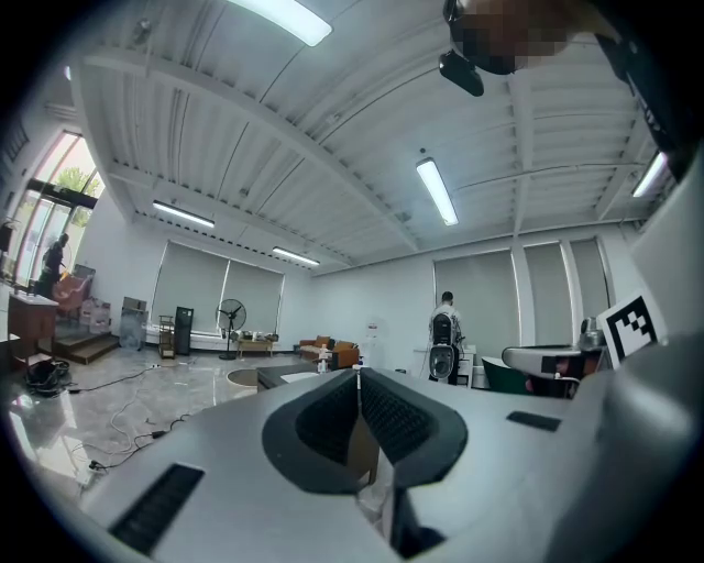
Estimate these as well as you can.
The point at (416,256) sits 344.2 cm from the camera.
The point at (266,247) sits 399.4 cm from the camera.
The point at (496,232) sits 227.0 cm from the camera.
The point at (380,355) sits 341.2 cm from the camera.
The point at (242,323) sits 335.8 cm from the camera.
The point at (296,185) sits 194.4 cm from the camera.
